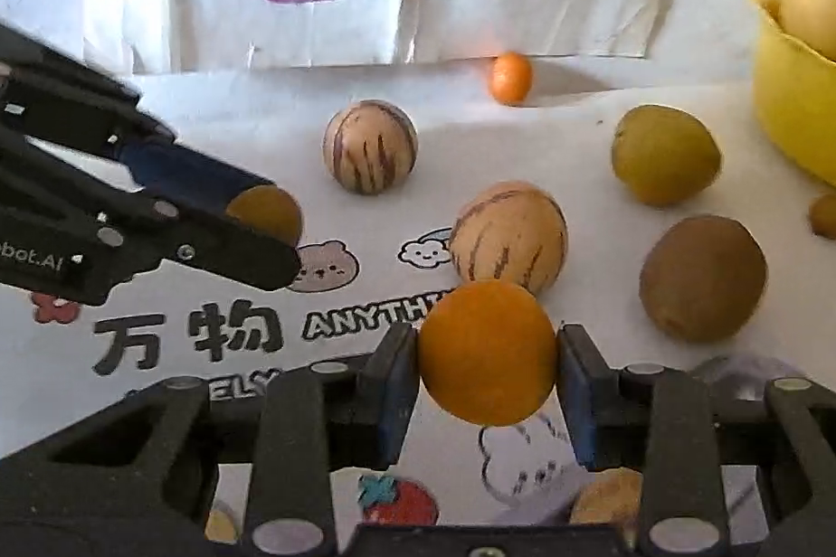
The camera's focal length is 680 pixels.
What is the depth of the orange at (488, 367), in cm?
14.5
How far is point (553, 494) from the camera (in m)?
0.226
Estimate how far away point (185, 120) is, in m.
0.378
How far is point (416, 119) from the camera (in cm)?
41.6
